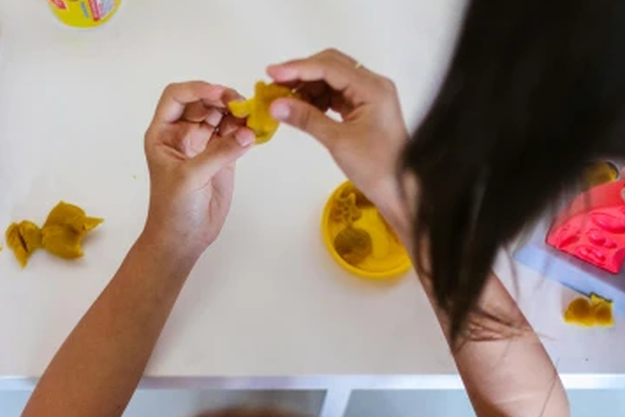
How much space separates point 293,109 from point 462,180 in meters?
0.16

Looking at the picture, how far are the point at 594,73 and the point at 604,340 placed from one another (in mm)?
287

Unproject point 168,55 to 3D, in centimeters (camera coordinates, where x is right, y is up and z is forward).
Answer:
(-12, 12, 72)

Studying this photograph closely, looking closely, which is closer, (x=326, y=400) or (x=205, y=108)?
(x=205, y=108)

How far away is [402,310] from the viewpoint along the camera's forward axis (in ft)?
2.15

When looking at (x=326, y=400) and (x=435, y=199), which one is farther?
(x=326, y=400)

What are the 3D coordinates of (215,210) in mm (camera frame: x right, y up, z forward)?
(-72, -2, 657)

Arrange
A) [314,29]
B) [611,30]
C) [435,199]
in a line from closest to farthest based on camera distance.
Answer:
[611,30] < [435,199] < [314,29]

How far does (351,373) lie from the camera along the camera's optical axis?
632 mm

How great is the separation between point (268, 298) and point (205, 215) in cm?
8

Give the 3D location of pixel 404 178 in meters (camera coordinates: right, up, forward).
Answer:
(0.06, 0.02, 0.56)

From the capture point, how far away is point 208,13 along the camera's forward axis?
737 mm

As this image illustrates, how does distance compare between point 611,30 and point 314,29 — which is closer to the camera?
point 611,30

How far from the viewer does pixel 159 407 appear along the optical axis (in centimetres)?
101

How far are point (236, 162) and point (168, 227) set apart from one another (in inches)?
3.9

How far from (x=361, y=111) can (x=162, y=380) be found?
9.5 inches

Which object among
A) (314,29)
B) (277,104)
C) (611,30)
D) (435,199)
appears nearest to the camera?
(611,30)

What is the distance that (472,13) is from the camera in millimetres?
471

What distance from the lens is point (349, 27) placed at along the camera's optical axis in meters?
0.73

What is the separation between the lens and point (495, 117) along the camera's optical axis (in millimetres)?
463

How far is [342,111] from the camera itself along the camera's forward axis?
64 centimetres

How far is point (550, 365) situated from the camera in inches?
24.6

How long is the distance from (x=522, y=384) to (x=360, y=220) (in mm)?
168
